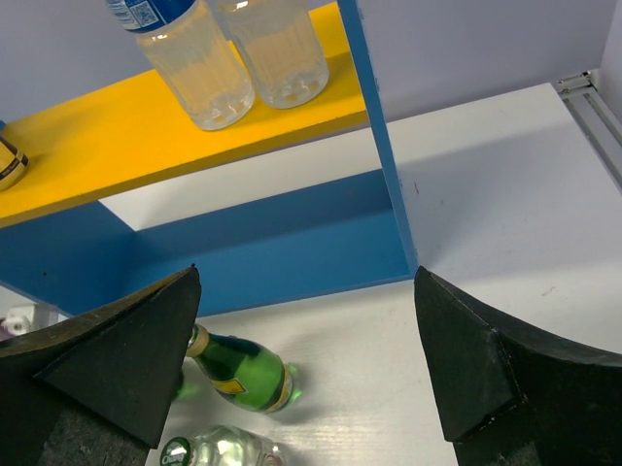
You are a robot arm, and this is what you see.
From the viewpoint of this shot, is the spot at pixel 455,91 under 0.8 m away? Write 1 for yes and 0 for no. 1
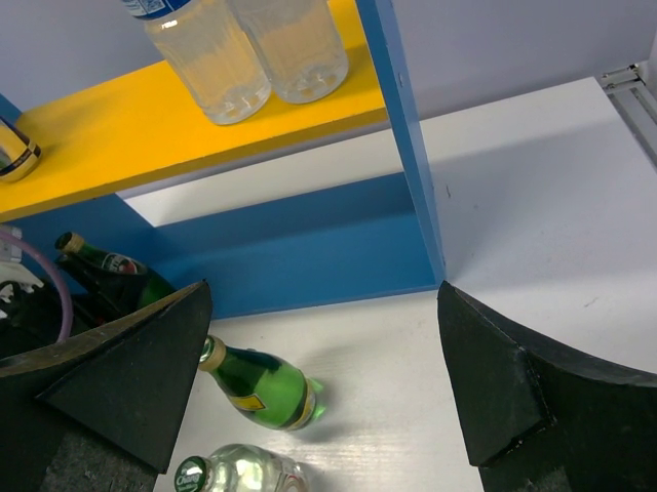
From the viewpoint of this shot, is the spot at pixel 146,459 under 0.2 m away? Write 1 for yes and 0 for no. 1
